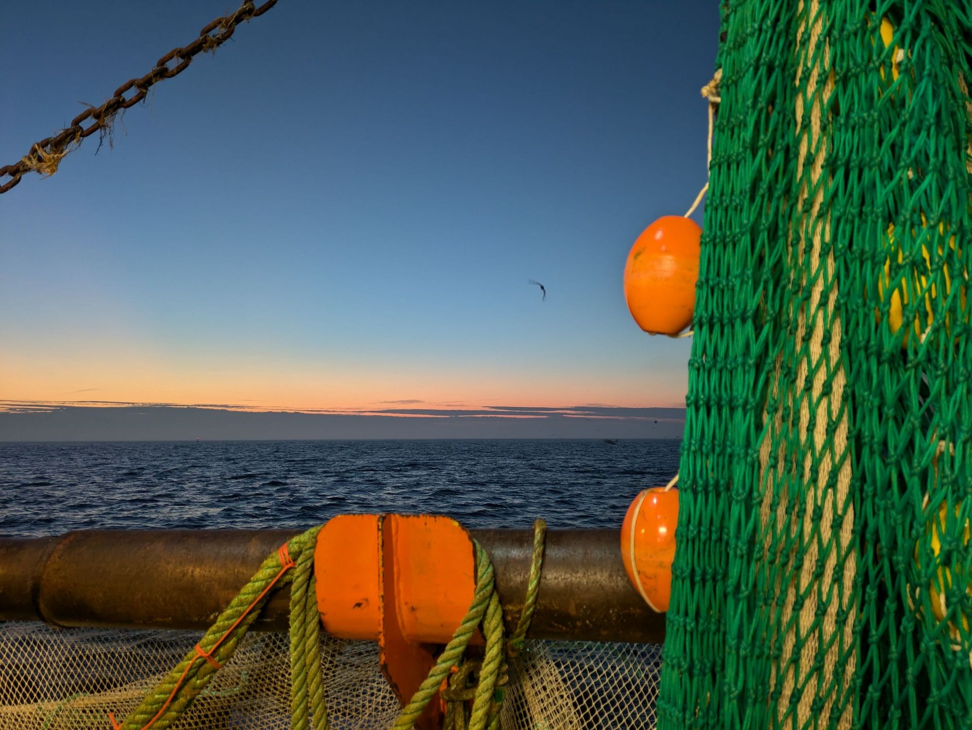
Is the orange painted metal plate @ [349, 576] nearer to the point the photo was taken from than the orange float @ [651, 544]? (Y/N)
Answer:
N
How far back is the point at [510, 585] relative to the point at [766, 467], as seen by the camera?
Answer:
about 0.423 m
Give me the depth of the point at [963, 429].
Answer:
about 0.966 m
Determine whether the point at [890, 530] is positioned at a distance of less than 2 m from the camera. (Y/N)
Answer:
Y
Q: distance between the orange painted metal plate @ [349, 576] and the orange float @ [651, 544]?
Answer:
about 0.581 m
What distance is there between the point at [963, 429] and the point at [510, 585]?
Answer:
about 0.831 m
